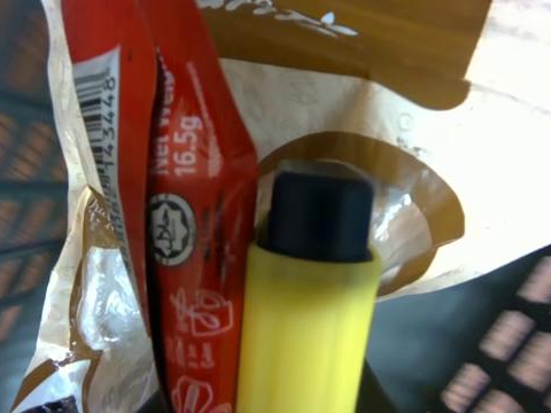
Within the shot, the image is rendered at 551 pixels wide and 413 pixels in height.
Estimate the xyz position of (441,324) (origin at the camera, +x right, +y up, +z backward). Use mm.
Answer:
(99, -71, -226)

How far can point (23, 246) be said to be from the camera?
0.561 feet

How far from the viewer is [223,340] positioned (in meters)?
0.059

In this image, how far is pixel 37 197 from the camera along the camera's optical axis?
0.526 ft

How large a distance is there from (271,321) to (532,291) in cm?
20.2

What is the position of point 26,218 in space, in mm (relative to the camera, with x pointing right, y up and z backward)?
(-111, -5, -162)

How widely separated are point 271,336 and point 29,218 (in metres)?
0.155

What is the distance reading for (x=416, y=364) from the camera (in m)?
0.229

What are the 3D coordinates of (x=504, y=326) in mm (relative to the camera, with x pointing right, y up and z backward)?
(124, -65, -205)

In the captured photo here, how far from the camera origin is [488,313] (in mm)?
217

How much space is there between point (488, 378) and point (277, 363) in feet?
0.629

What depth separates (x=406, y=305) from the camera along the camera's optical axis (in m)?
0.225

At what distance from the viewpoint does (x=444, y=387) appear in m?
0.217

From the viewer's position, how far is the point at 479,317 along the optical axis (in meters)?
0.219

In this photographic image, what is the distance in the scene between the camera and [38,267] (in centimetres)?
19.3
